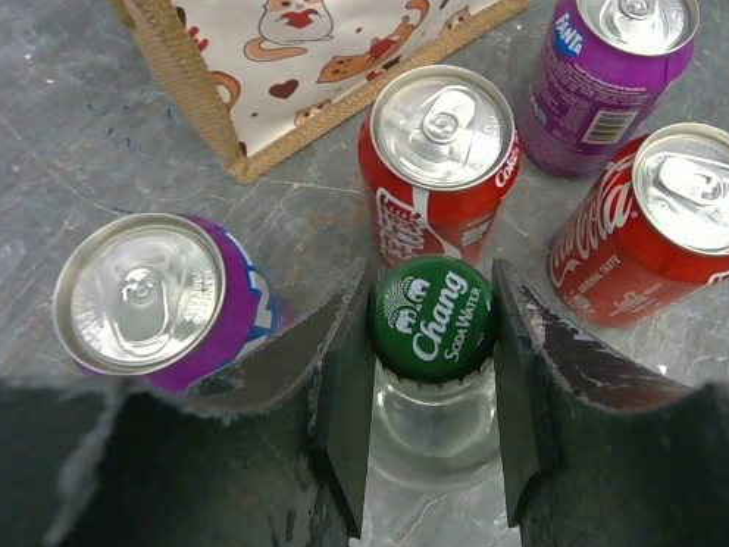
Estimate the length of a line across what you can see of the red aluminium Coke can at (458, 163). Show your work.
Actual size ≈ 6.1 cm
Edges: (361, 165), (519, 162)
Apparent size = √((519 − 361)² + (165 − 162)²) = 158 px
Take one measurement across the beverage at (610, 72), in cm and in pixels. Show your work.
Actual size ≈ 6.0 cm
Edges: (550, 24), (653, 107)
Apparent size = √((653 − 550)² + (107 − 24)²) = 132 px
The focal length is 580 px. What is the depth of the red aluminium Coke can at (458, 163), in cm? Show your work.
Distance = focal length × actual size ÷ apparent size = 580 × 6.1 ÷ 158 = 22.4 cm
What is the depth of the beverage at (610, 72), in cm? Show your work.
Distance = focal length × actual size ÷ apparent size = 580 × 6.0 ÷ 132 = 26.4 cm
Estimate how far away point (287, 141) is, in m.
0.33
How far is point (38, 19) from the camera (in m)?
0.36
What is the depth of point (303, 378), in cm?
7.6
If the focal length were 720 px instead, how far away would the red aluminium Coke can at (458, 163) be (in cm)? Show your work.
Distance = focal length × actual size ÷ apparent size = 720 × 6.1 ÷ 158 = 27.8 cm
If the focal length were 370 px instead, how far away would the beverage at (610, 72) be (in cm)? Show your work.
Distance = focal length × actual size ÷ apparent size = 370 × 6.0 ÷ 132 = 16.8 cm
